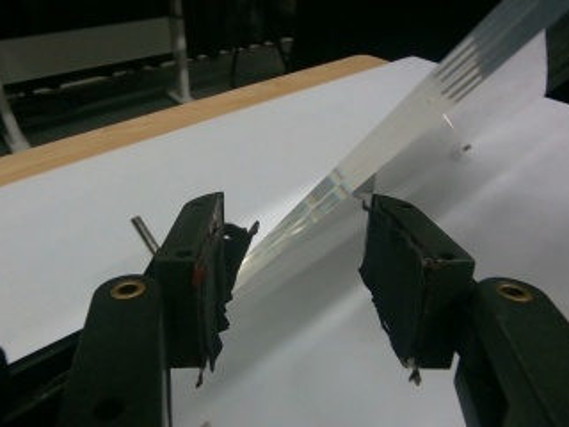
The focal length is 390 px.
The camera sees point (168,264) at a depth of 7.3 cm.
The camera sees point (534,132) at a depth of 44.4 cm.
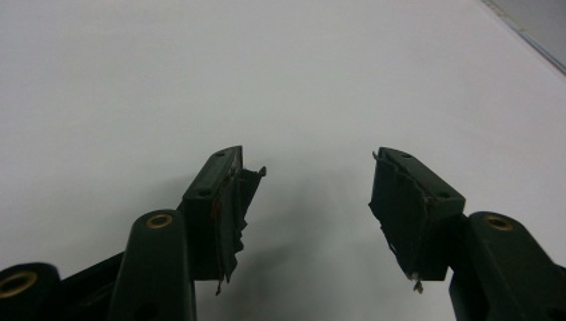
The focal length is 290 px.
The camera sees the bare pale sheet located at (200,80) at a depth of 16.0 cm.
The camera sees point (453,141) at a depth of 16.3 cm.
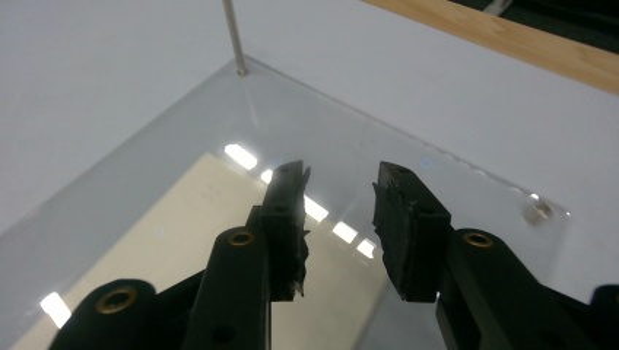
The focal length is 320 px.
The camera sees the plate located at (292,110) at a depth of 23.0 cm.
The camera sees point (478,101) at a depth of 23.0 cm.
